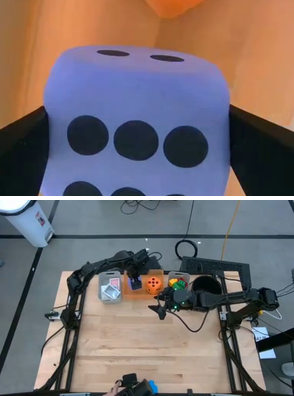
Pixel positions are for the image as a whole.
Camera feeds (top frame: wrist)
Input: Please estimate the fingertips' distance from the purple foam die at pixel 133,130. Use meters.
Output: From the end effector fingertips to the purple foam die at pixel 133,130 it is 0.021 m.
